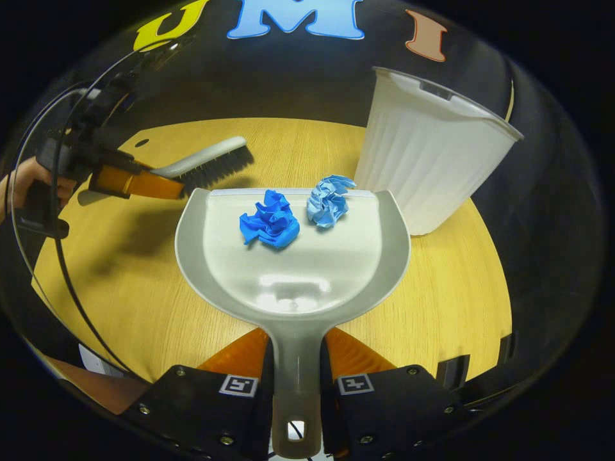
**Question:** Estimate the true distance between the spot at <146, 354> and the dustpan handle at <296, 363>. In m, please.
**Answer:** approx. 0.179 metres

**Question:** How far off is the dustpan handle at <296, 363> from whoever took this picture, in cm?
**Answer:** approx. 9.2 centimetres

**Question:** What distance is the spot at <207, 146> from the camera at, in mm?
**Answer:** approx. 347 millimetres

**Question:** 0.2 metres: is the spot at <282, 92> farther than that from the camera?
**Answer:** yes

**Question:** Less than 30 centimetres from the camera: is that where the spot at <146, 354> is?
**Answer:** yes

